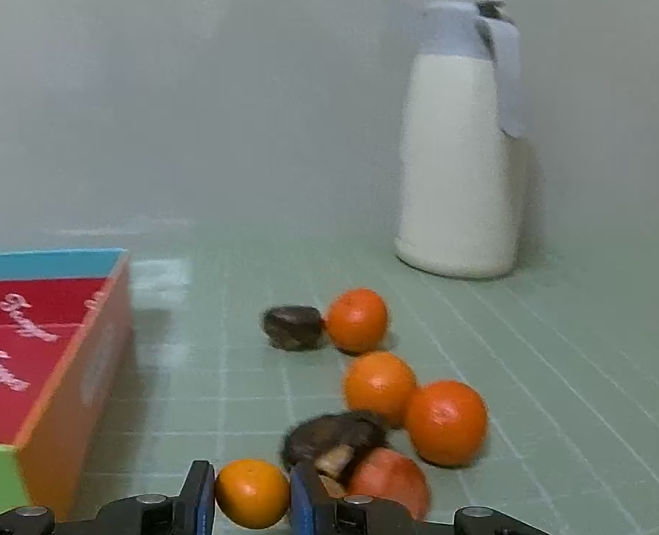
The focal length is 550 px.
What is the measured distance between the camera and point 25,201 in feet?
1.809

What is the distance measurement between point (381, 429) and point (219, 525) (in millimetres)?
75

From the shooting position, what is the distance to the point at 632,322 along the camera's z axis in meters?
0.437

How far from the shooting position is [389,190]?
1.999 feet

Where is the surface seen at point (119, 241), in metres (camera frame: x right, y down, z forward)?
(-0.232, -0.033, 0.581)

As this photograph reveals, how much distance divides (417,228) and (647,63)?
43.6cm

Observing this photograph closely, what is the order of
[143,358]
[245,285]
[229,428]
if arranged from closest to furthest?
[229,428]
[143,358]
[245,285]

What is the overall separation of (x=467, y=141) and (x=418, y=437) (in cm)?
31.2

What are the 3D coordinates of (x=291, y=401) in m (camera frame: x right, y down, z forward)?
(-0.020, 0.073, 0.290)

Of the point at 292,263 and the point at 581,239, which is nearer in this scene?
the point at 292,263

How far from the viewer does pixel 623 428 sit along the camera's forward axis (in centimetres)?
27.6

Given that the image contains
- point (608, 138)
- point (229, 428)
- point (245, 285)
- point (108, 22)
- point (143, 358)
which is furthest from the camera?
point (608, 138)

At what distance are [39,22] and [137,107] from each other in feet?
0.513

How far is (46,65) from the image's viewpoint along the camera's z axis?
1.695ft

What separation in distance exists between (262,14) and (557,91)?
0.352 metres

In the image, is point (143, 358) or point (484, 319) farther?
point (484, 319)

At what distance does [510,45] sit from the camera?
41.8 cm

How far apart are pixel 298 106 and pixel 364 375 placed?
0.385 meters

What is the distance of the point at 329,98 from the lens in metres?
0.574

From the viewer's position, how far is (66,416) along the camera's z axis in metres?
0.194

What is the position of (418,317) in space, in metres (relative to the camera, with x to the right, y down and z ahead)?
(0.069, 0.037, 0.419)

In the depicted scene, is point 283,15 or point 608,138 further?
point 608,138

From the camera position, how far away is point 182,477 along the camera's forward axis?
0.221 m
